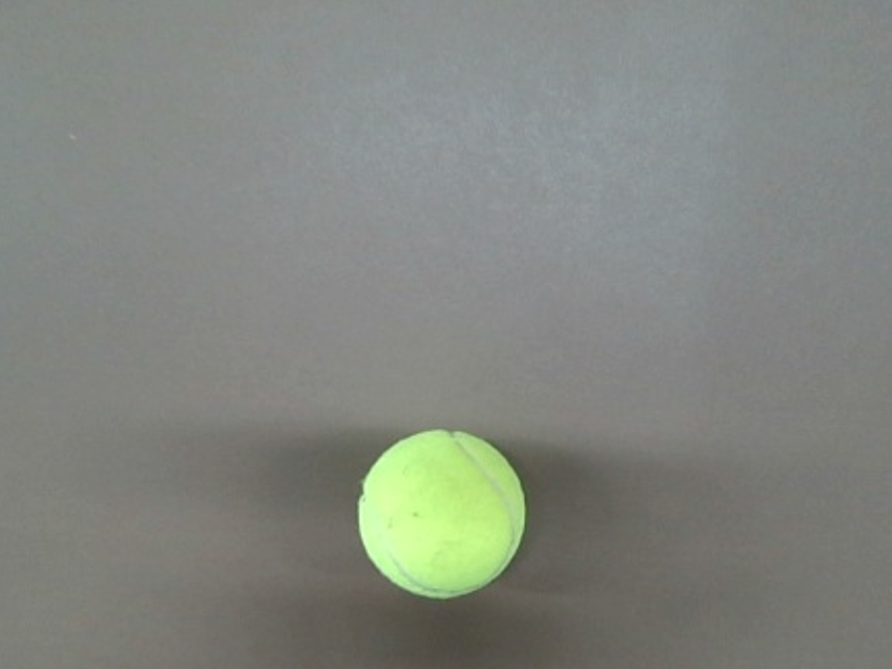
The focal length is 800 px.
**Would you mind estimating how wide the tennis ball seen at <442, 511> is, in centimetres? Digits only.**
6.3

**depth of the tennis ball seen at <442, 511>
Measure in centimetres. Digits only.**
29.7

